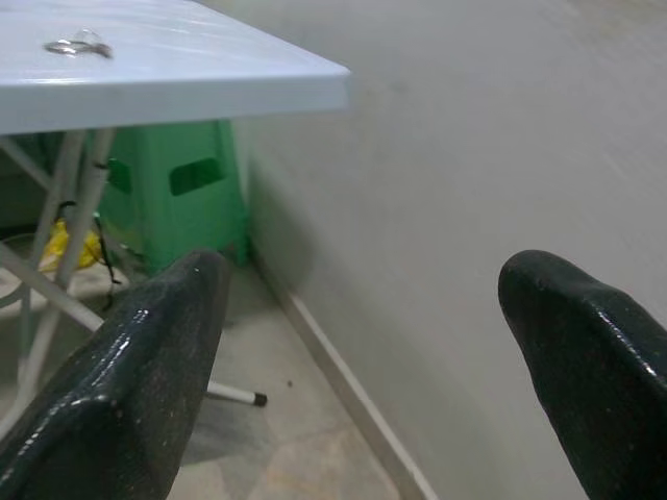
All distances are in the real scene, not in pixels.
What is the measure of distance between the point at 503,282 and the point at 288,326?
1032 mm

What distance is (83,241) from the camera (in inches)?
25.60

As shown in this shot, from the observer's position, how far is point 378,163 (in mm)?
667

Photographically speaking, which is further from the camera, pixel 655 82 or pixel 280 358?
pixel 280 358

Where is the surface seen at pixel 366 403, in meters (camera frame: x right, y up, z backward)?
(0.064, -0.323, -0.860)

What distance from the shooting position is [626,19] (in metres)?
0.34

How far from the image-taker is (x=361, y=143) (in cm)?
69.5

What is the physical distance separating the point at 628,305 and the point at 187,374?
7.6 centimetres

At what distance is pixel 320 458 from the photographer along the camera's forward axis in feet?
2.78

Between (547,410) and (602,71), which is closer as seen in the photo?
(547,410)

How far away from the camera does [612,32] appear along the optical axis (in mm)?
354

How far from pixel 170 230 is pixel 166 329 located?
3.398ft

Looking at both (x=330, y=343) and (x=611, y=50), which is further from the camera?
(x=330, y=343)

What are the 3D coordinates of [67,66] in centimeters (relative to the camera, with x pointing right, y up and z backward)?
(-25.4, 17.1, -39.5)

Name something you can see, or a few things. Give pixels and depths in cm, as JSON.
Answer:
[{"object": "green stool", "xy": [177, 193], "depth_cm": 103.4}]

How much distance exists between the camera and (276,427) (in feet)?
2.90

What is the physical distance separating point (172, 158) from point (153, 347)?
39.44 inches

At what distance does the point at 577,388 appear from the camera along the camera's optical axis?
0.239ft
